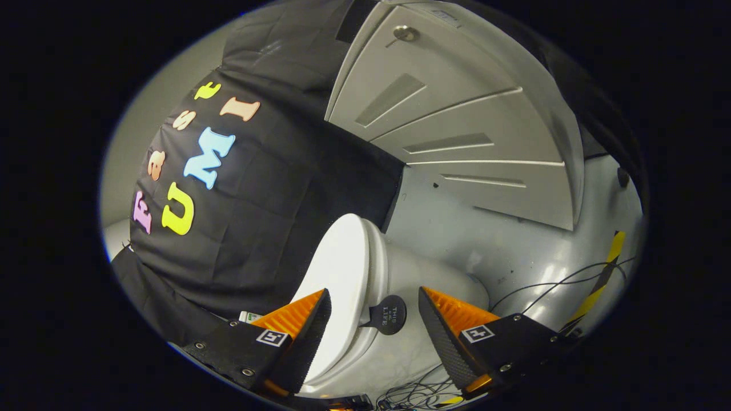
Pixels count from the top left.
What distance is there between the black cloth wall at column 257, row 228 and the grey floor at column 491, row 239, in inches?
43.1 in
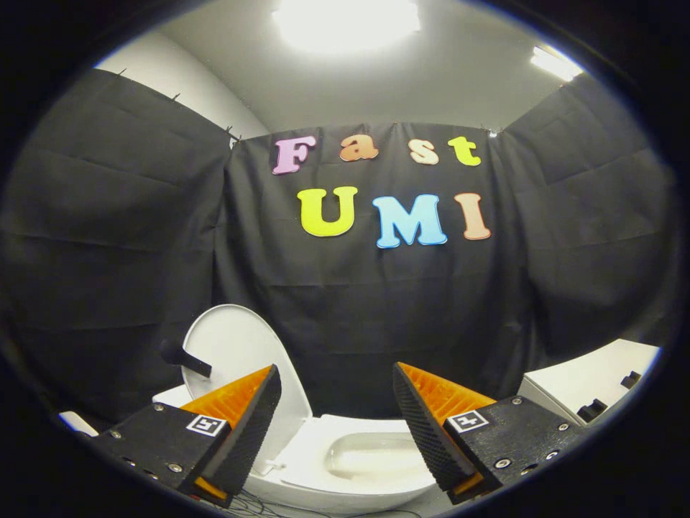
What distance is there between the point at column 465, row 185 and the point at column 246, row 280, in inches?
52.1 in
